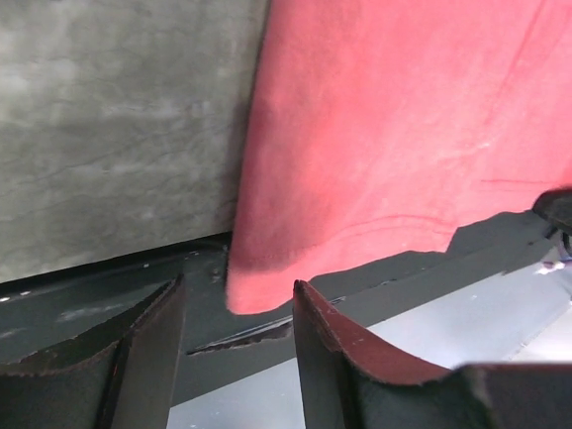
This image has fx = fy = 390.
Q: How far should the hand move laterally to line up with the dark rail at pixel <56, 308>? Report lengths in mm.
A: For the dark rail at pixel <56, 308>: 65 millimetres left.
